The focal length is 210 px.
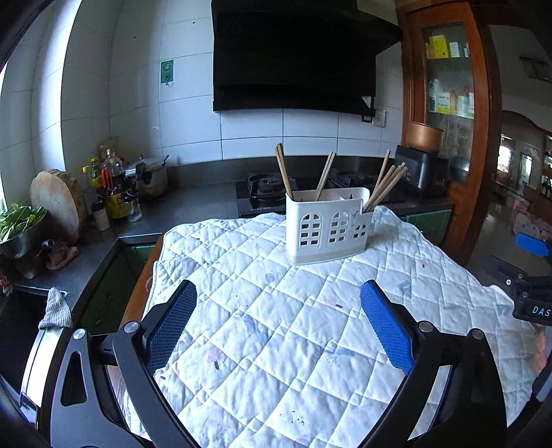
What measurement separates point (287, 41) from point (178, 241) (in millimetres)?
1018

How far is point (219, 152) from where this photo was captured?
3.453ft

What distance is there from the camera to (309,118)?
1067mm

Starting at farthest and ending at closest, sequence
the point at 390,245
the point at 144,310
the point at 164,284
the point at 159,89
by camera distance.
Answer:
the point at 159,89 → the point at 390,245 → the point at 164,284 → the point at 144,310

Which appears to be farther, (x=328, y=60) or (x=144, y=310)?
(x=328, y=60)

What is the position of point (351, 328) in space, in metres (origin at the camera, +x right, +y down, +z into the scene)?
(0.114, 0.166, 0.293)

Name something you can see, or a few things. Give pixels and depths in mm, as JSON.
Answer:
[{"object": "black range hood", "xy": [293, 59], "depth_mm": 817}, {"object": "white quilted cloth", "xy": [276, 345], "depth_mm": 273}]

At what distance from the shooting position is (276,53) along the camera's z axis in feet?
2.58

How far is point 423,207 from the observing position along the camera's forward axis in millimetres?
825

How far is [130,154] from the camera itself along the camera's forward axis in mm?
920

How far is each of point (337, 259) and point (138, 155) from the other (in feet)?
3.64

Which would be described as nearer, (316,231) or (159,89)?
(316,231)

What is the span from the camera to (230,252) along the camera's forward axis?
49.0 centimetres

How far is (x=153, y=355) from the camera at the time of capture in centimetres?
5.9

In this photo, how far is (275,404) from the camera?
0.621 feet

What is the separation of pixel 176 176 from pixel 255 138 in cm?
46.4

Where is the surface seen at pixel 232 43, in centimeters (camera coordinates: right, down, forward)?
(-21.8, -84.9, 72.1)

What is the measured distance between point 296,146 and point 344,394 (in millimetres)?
1131
